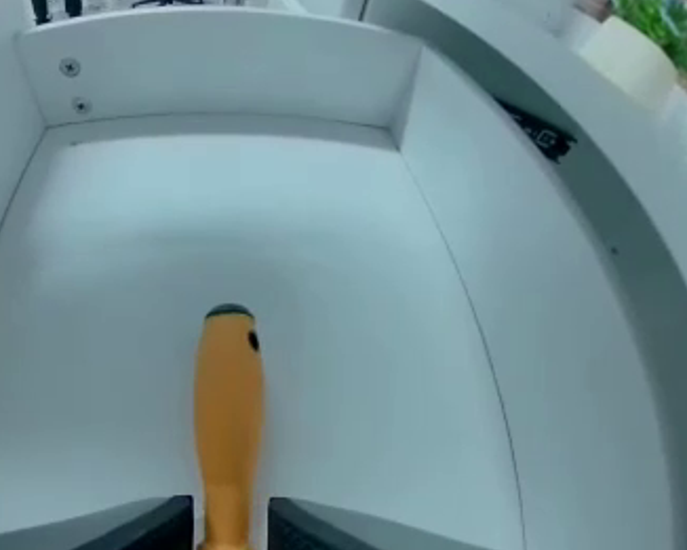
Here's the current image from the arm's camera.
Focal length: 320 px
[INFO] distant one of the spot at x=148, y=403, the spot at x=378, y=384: spot at x=378, y=384
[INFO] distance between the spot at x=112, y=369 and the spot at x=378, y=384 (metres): 0.129
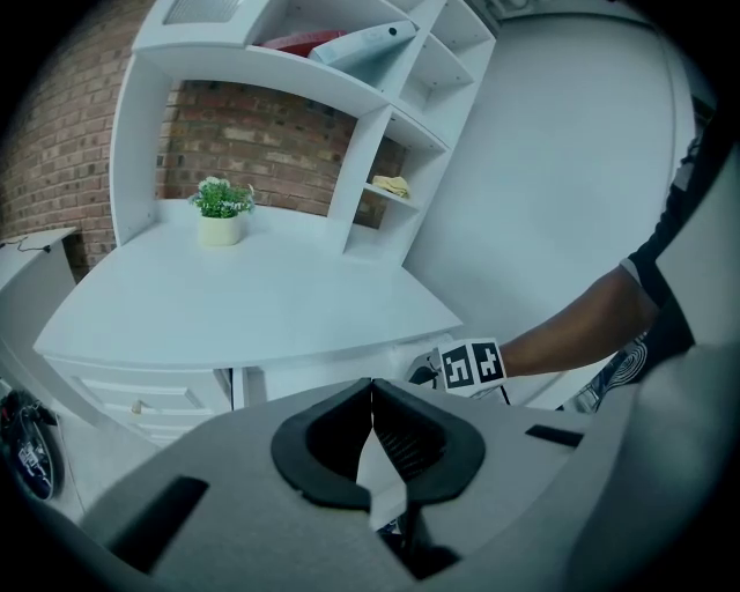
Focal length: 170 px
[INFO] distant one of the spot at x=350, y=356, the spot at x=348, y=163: spot at x=348, y=163
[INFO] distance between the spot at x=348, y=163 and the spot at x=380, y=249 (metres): 0.393
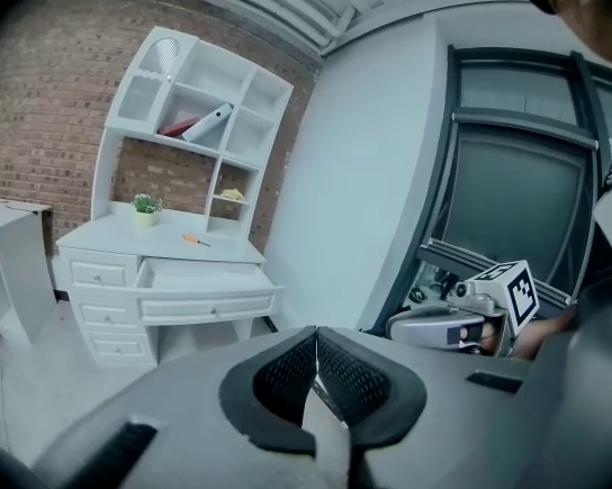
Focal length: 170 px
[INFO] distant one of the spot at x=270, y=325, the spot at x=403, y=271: spot at x=270, y=325
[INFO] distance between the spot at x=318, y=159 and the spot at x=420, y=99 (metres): 0.747
